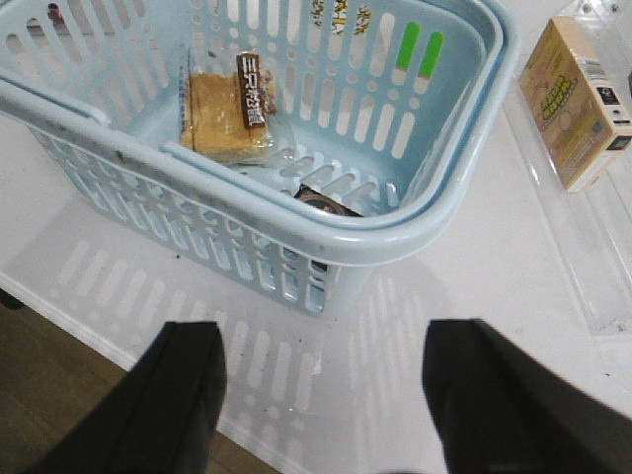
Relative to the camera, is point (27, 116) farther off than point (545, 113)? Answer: No.
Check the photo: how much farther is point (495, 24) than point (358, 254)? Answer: 9.0 centimetres.
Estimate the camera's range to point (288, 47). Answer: 41.2 centimetres.
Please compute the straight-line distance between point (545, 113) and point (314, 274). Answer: 33.5 centimetres.
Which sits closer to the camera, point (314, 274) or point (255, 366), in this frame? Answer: Point (314, 274).
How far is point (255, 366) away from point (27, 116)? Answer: 22.5 centimetres.
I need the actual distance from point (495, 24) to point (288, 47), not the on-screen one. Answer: 17.2 centimetres.
